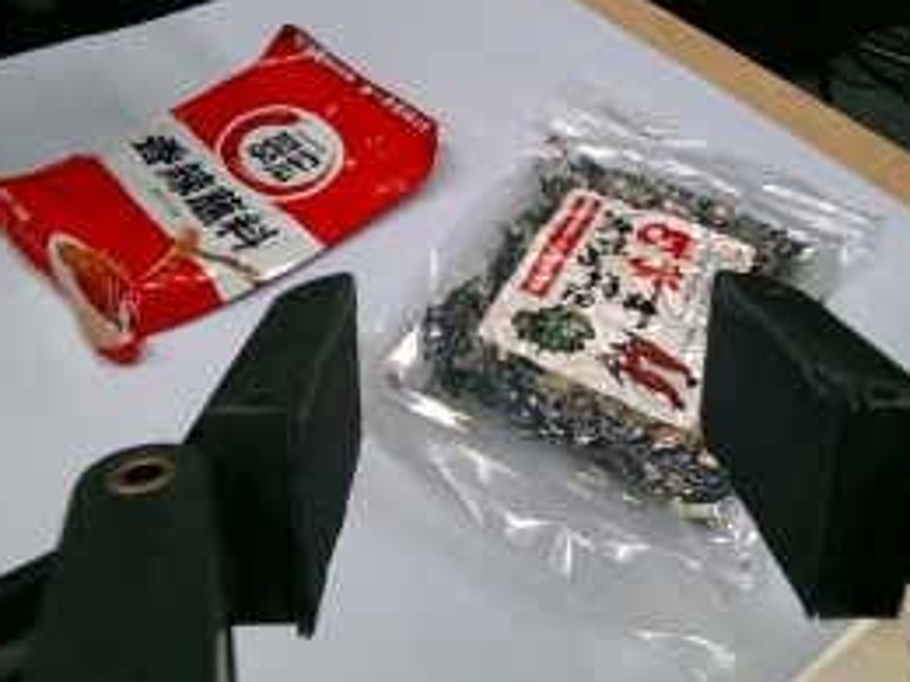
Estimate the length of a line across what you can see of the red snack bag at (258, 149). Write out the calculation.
Physical span ≈ 20.8 cm
Edges: (46, 272), (373, 83)
Span in pixels = sqrt((373 - 46)^2 + (272 - 83)^2) = 378 px
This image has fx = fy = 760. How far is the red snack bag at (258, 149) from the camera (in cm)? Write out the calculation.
Depth = focal length * physical span / span in pixels = 760 * 20.8 / 378 = 41.8 cm
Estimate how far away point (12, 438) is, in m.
0.314
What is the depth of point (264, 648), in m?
0.263
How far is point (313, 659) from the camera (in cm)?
26.1
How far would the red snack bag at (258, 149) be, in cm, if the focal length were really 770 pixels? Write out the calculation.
Depth = focal length * physical span / span in pixels = 770 * 20.8 / 378 = 42.4 cm
